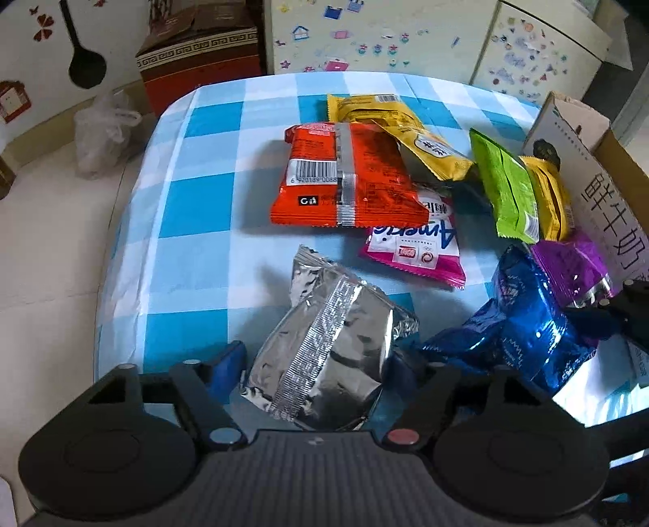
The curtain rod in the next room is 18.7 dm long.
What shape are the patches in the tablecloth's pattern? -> They are squarish checks.
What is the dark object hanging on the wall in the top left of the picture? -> A black ladle
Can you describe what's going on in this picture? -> Black gripper parts reach toward a table with a checked cloth, where colourful snack packets lie beside an open cardboard box.
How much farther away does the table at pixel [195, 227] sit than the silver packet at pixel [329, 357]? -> 7.1 cm
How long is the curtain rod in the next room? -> The curtain rod is 18.7 dm long.
